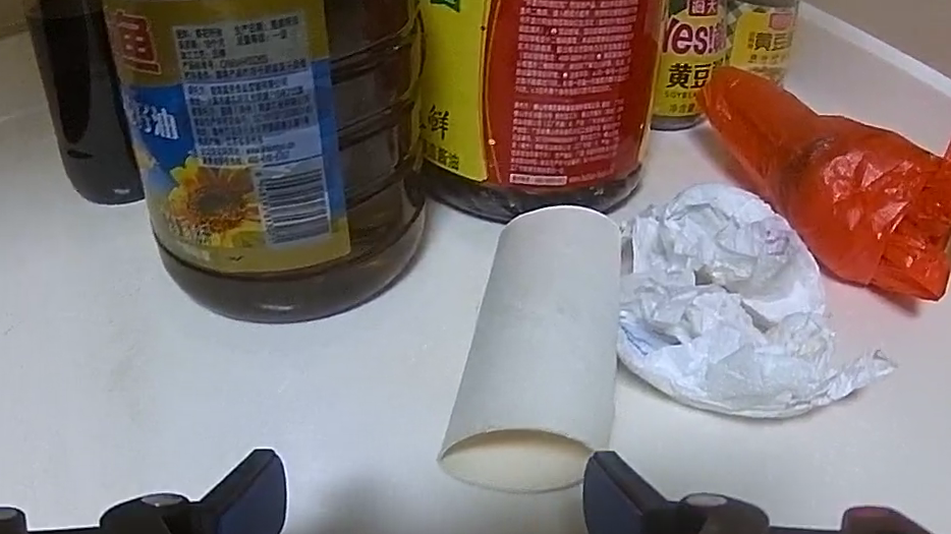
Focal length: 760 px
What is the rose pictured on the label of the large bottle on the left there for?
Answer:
The flower on that label is a sunflower, not a rose.
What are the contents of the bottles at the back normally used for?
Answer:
Cooking and seasoning food.
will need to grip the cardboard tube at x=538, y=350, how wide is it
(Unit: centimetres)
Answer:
The width across the cardboard tube at x=538, y=350 works out to 4.8 cm.
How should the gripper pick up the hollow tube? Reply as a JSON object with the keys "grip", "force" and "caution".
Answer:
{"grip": "close the fingers on opposite sides of the tube near its middle", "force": "light", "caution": "squeezing too hard could crush the hollow tube"}
